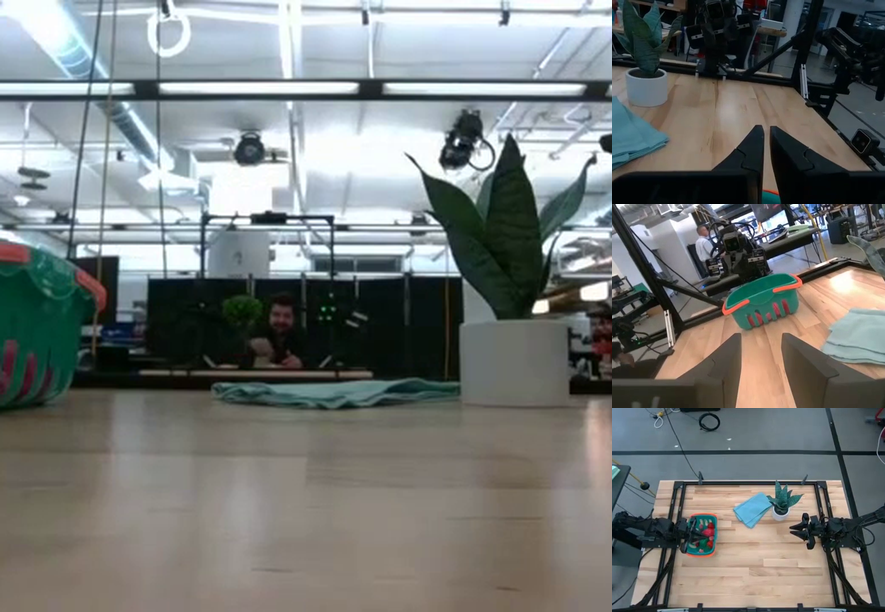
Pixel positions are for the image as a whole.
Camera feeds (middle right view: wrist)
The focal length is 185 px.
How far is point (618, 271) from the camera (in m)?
4.157
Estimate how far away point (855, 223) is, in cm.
388.5
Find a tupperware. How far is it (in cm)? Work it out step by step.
Location: (765, 297)
Edges: (725, 314), (798, 287)
Size in the image = √((798 - 725)² + (314 - 287)²) = 78 px
True size ≈ 20.8 cm
Depth = focal length · true size / size in the image = 185 · 20.8 / 78 = 49.3 cm
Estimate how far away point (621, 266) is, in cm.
427.9
